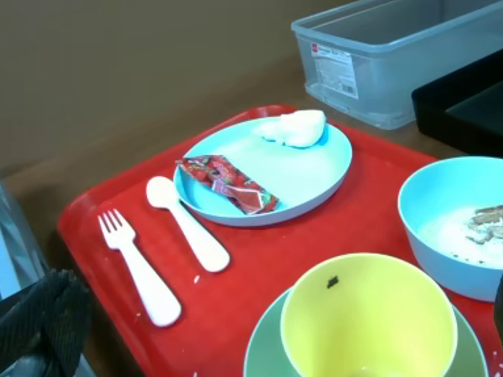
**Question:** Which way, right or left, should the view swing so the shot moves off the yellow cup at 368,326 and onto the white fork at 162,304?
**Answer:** Left

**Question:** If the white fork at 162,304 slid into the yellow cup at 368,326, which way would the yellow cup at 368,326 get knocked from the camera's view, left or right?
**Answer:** Right

